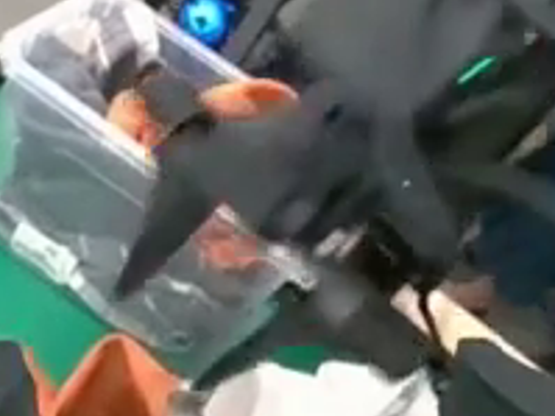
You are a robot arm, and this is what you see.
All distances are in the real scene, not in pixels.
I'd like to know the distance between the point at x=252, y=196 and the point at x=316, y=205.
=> about 2.5 cm
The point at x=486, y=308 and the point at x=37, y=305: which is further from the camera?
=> the point at x=486, y=308
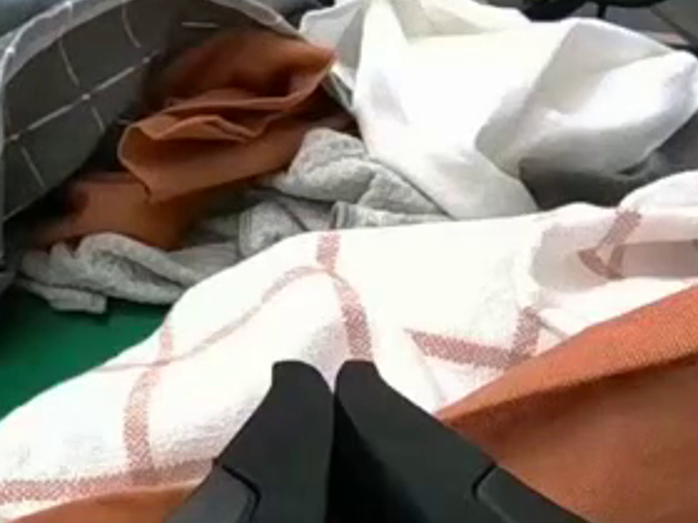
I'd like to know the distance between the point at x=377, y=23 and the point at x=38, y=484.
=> about 30.1 cm
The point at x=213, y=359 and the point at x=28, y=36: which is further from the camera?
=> the point at x=28, y=36
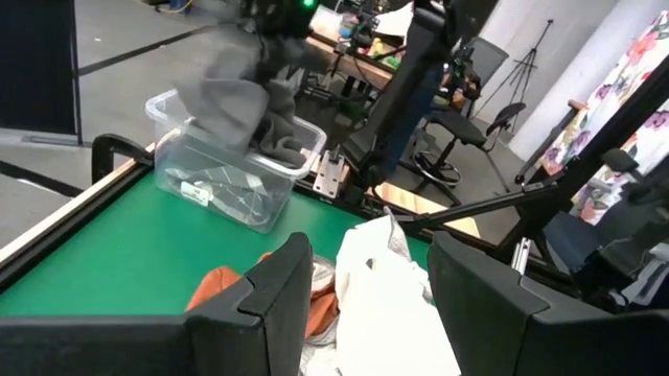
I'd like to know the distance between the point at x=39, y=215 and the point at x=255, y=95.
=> about 136.8 cm
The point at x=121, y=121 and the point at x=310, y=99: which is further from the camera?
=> the point at x=310, y=99
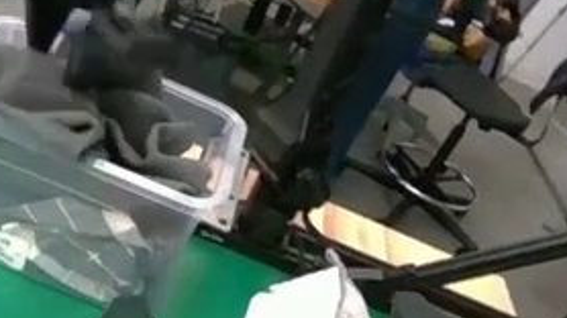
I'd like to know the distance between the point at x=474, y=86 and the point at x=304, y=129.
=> about 215.6 cm
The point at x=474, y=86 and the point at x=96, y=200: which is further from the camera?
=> the point at x=474, y=86
